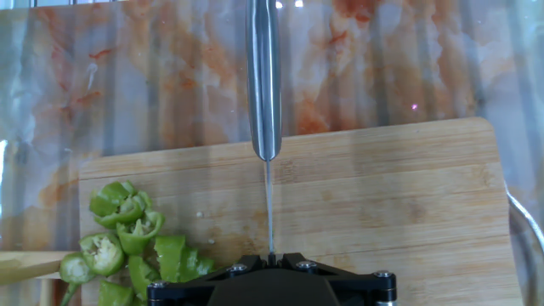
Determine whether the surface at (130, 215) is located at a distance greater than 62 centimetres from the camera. no
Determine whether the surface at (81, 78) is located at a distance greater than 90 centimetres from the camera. no
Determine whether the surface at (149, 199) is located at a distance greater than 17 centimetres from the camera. yes
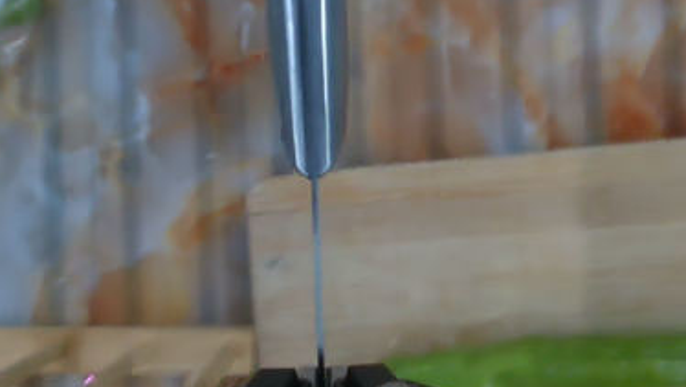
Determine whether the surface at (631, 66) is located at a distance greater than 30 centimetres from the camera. yes
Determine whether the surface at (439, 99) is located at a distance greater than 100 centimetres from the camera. no
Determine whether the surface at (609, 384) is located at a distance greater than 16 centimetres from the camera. yes
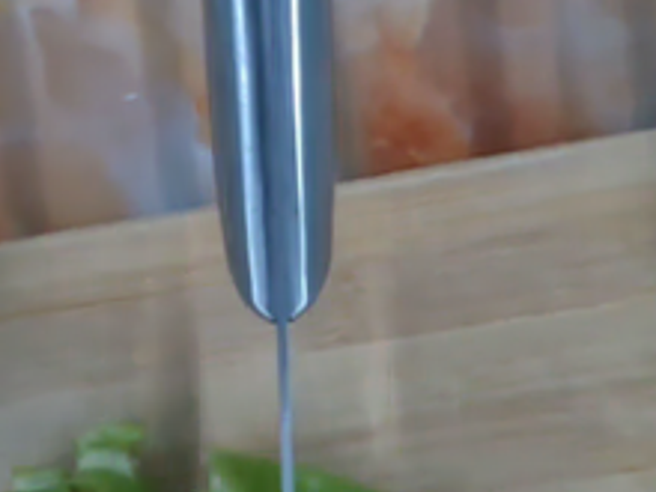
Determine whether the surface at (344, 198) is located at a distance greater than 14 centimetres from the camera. yes
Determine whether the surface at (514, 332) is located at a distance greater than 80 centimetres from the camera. no
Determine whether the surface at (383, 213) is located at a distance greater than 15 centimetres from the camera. yes
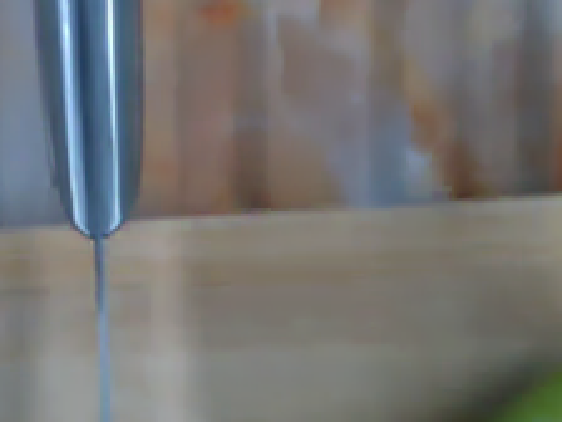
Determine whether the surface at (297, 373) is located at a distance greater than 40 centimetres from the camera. no
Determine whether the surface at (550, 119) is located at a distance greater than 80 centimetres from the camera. no
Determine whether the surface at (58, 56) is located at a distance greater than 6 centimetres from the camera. yes
